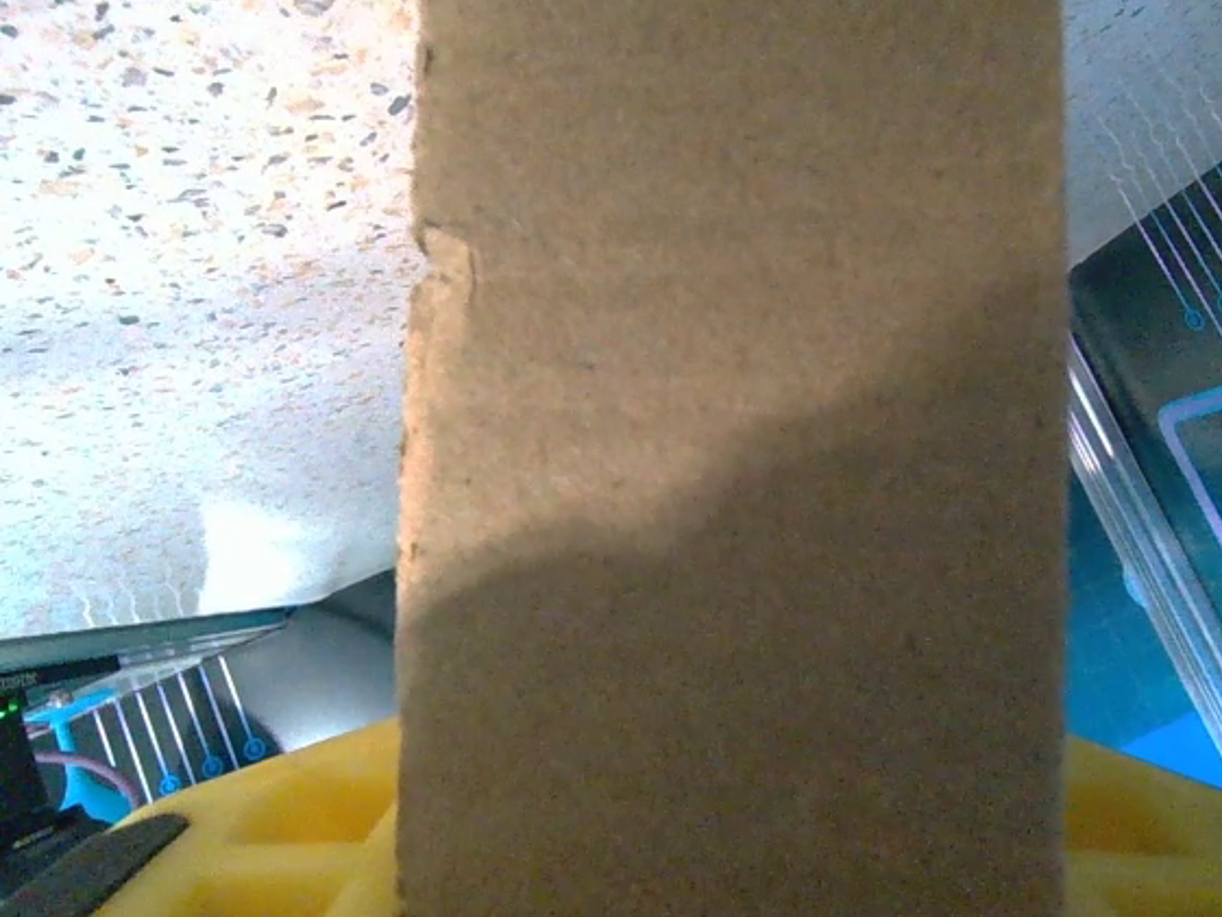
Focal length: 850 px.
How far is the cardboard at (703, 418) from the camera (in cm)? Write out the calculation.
Actual size ≈ 3.9 cm
Endpoints: (408, 418), (1064, 418)
Size in the image = 1064 − 408 = 656 px
Depth = focal length × actual size ÷ size in the image = 850 × 3.9 ÷ 656 = 5.1 cm
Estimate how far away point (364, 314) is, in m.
0.208
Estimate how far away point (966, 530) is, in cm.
5.0
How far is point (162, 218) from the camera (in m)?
0.138
